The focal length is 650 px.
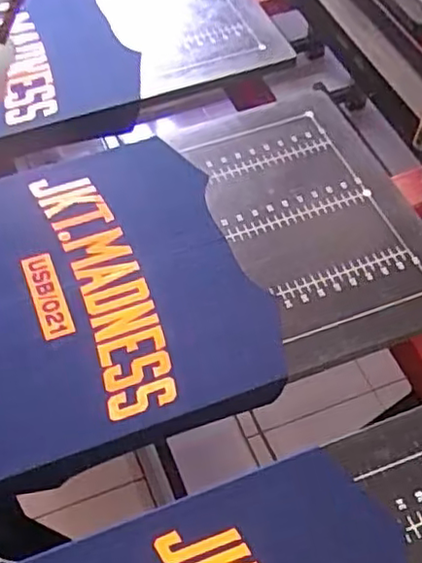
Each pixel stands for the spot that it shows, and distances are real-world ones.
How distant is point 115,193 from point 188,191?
9.2 centimetres

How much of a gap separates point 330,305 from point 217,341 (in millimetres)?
134

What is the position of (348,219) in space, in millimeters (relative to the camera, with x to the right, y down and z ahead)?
(170, -75, 816)

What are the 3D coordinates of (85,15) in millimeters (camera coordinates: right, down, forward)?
(-208, -435, 1131)

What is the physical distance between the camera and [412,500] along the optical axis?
586 millimetres

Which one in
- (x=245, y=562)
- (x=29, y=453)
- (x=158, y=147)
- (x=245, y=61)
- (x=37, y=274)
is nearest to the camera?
(x=245, y=562)

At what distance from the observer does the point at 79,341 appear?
70.5 cm

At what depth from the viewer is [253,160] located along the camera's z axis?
0.871m

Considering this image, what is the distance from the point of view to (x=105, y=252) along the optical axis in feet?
2.572

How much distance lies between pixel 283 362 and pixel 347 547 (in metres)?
0.202

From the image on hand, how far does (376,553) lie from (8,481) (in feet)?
1.157

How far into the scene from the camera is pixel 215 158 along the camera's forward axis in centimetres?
89.3

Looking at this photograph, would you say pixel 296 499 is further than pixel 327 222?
No

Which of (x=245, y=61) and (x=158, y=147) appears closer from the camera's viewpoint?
(x=158, y=147)

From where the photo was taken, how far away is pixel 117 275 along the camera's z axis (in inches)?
29.99

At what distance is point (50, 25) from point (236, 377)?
0.811 m

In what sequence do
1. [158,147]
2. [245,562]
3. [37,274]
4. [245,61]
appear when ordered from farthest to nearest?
[245,61]
[158,147]
[37,274]
[245,562]

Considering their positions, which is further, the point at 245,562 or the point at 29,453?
the point at 29,453

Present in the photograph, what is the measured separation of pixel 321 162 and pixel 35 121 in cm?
41.0

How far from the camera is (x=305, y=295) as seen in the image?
2.412 ft

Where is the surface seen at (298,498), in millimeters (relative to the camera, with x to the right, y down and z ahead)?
(83, 203, 585)

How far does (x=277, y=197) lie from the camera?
0.833 m

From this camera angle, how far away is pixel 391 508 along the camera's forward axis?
22.86 inches
